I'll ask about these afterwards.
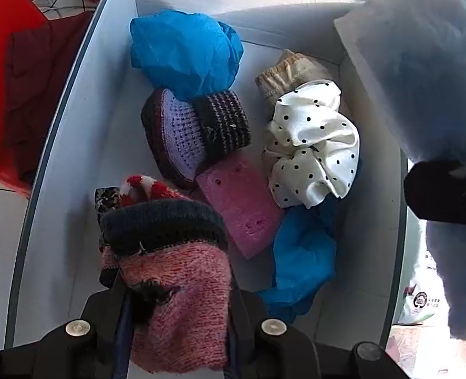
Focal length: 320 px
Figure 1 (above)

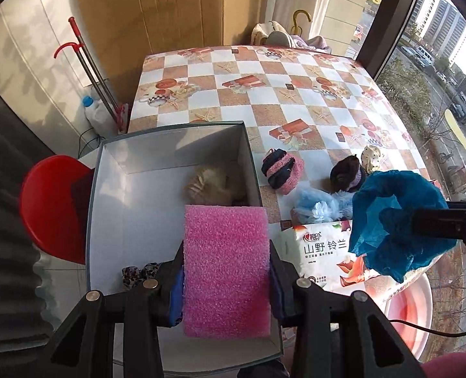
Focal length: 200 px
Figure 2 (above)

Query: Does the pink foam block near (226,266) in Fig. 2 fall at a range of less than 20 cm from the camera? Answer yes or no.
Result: Yes.
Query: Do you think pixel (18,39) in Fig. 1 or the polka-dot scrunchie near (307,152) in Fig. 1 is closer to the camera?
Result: The polka-dot scrunchie near (307,152) in Fig. 1.
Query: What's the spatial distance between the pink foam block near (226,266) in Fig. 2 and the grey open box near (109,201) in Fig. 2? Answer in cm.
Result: 23.2 cm.
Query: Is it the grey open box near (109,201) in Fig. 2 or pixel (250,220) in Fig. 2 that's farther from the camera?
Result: The grey open box near (109,201) in Fig. 2.
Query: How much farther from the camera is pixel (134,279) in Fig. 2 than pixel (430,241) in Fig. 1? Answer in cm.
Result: 10.8 cm.
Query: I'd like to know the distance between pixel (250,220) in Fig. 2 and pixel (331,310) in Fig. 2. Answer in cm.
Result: 5.9 cm.
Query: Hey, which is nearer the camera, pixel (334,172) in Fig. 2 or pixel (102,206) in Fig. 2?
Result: Pixel (102,206) in Fig. 2.
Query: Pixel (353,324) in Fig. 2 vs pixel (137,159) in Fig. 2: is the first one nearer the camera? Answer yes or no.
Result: Yes.
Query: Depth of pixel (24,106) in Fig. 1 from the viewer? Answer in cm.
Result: 46.3 cm.
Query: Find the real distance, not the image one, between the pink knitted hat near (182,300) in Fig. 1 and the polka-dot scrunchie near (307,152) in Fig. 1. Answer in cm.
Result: 13.3 cm.
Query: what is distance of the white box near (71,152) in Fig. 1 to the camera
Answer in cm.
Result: 18.0 cm.
